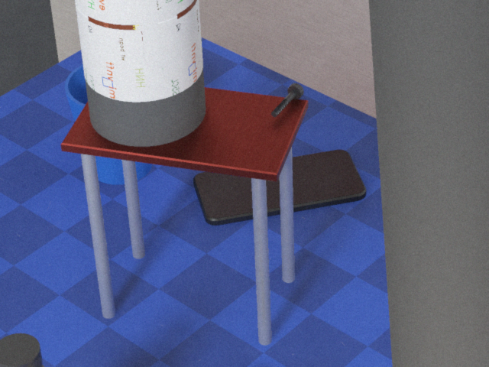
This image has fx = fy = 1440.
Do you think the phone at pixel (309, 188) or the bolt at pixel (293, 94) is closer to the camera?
It looks like the bolt is nearer.

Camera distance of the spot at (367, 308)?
It's about 1.175 m away.

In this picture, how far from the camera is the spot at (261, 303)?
About 1.118 m from the camera.

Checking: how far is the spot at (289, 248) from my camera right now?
Looks like 1.180 m.

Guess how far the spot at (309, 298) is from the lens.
Approximately 1.187 m.

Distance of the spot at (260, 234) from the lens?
1.075 m, roughly.

